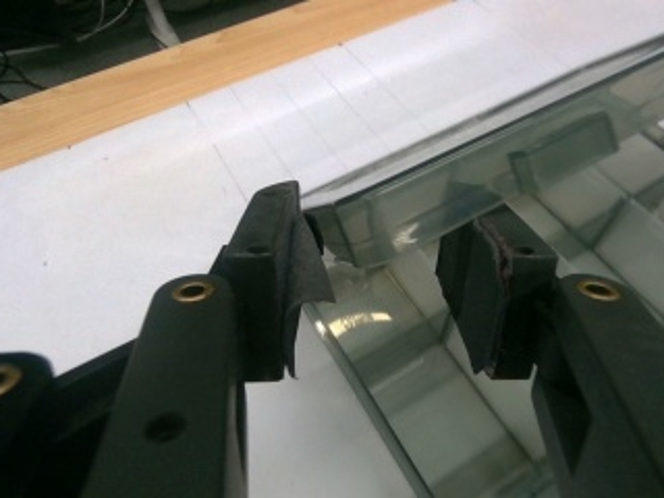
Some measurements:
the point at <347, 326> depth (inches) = 8.5
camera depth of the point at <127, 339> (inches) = 8.6
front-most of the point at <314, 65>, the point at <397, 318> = point at <397, 318>
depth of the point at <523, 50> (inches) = 12.7
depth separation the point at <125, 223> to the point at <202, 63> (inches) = 4.1
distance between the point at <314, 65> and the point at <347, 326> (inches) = 8.0
